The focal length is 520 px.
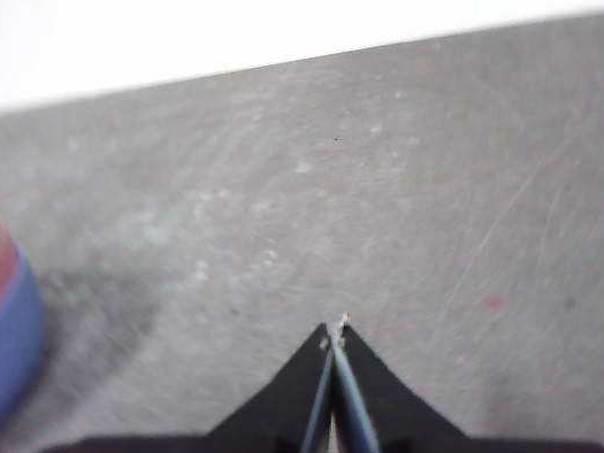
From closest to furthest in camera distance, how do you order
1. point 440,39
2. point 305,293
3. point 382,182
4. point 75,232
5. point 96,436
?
point 96,436, point 305,293, point 382,182, point 75,232, point 440,39

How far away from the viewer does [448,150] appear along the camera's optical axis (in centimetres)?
43.2

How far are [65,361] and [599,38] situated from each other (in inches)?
23.17

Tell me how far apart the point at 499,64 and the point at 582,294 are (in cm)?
36.4

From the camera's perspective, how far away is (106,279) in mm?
404

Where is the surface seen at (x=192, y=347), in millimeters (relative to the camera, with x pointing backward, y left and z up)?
(-316, 66, -73)

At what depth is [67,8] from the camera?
0.802m

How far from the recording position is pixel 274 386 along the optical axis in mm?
94

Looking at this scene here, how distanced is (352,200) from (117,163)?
0.313m

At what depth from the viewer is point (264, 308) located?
328 millimetres

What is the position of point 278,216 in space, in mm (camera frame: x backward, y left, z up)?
(-415, 18, 8)

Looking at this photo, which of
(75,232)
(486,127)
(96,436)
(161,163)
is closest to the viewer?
(96,436)

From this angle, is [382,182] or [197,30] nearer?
[382,182]

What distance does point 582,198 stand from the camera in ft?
1.089

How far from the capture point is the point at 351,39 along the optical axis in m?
0.738

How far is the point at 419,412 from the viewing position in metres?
0.085

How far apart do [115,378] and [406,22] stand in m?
0.598

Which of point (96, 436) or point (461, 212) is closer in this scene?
point (96, 436)

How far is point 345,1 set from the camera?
0.712 metres

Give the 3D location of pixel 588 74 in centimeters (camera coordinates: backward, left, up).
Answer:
(-48.1, -27.1, 14.5)

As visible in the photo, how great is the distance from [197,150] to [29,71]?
477 mm

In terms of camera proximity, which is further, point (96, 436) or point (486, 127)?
point (486, 127)

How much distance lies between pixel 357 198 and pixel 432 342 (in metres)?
0.162
